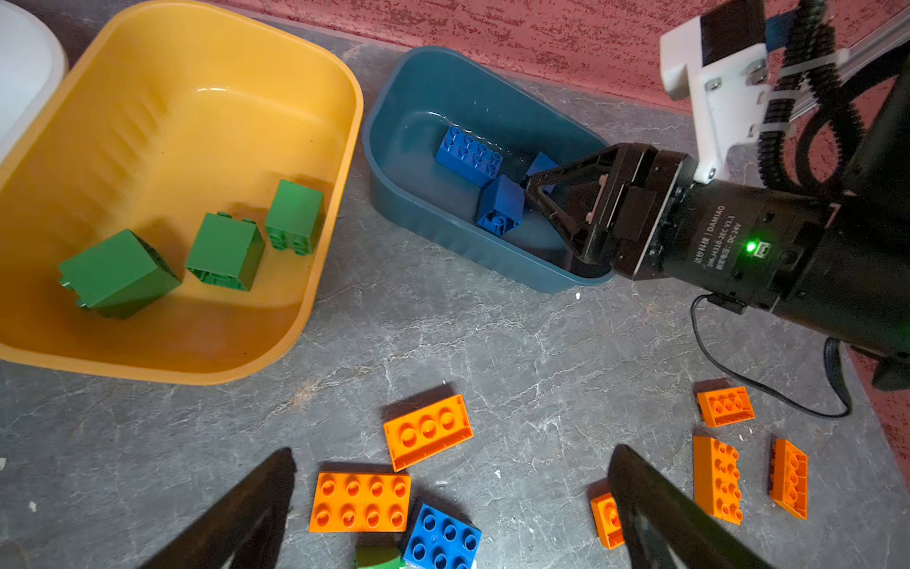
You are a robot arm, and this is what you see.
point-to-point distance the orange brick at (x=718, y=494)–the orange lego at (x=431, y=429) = 28.0 centimeters
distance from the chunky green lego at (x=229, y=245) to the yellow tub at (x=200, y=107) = 14.3 centimeters
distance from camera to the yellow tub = 27.2 centimeters
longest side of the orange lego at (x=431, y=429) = 6.4 centimeters
